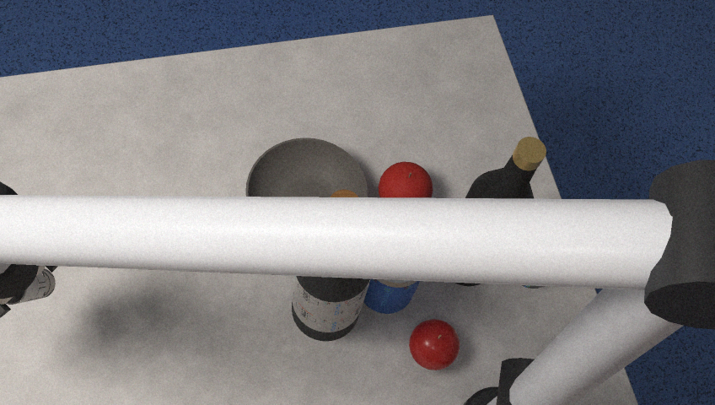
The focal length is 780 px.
If I'm looking through this camera, how far away is the spot at pixel (x=286, y=159) in cm? Format: JSON
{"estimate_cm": 107.0}

distance camera the spot at pixel (x=614, y=177)
Report lengths in cm. Format: JSON
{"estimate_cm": 191.3}

Distance of the spot at pixel (x=422, y=284) from the lens in cm? Format: JSON
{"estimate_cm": 102.9}

